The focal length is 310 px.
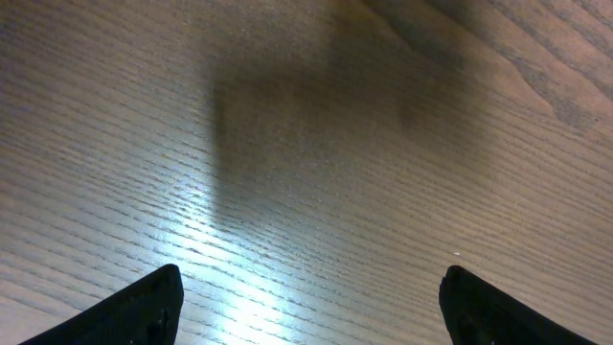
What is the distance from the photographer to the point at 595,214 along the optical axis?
0.555 ft

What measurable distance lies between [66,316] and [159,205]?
0.073 metres

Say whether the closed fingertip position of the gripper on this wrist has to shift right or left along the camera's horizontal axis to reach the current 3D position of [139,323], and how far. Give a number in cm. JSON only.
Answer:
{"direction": "left", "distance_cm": 4.1}

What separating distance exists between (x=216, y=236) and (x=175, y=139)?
49 millimetres

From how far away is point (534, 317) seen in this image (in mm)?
64

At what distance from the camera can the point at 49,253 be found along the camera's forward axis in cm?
14.3

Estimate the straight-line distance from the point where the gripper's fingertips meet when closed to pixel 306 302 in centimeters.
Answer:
7.4

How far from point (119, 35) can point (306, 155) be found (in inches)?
3.72

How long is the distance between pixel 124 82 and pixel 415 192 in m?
0.143

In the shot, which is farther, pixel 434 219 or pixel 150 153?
pixel 434 219

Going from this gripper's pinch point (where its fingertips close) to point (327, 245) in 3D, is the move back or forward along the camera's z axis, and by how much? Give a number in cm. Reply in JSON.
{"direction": "forward", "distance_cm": 6.1}

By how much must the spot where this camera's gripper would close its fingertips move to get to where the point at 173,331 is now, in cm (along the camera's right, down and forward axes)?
(-4.1, 1.5, 0.0)

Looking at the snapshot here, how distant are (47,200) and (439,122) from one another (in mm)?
185

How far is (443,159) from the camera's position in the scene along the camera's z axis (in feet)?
0.507

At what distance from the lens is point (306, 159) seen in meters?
0.148

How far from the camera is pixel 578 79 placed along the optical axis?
0.154 metres

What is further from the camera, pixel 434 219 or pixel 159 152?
pixel 434 219

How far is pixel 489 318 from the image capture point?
0.072 m

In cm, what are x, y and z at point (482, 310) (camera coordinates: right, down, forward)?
(4.2, 3.4, 7.5)

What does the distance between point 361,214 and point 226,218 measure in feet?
0.216

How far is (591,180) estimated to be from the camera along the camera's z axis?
16.5 cm

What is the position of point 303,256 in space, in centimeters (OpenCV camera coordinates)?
(-0.3, 4.2, 15.6)

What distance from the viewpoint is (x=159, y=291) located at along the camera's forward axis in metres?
0.085

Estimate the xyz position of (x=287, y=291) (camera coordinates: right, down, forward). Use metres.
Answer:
(-0.011, 0.061, 0.159)
